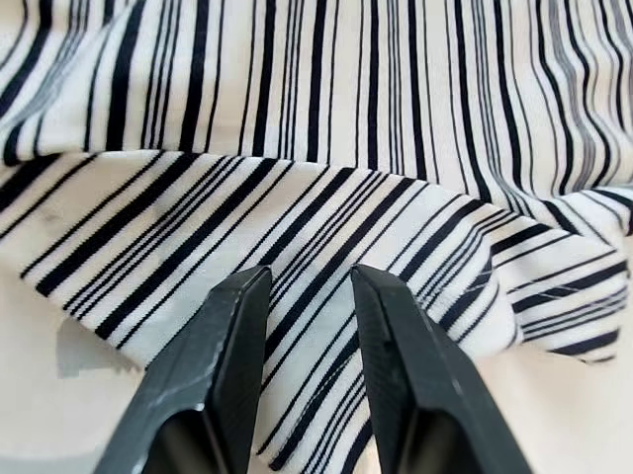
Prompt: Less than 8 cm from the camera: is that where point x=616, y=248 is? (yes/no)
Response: no

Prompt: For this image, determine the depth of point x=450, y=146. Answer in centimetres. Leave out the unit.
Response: 13.1

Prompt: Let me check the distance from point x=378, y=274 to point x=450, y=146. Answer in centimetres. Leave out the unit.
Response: 8.1

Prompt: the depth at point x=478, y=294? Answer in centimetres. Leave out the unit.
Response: 10.8

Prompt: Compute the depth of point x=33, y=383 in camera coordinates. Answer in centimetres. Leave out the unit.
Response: 8.8

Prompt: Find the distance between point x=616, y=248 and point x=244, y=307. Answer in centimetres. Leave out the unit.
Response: 14.0

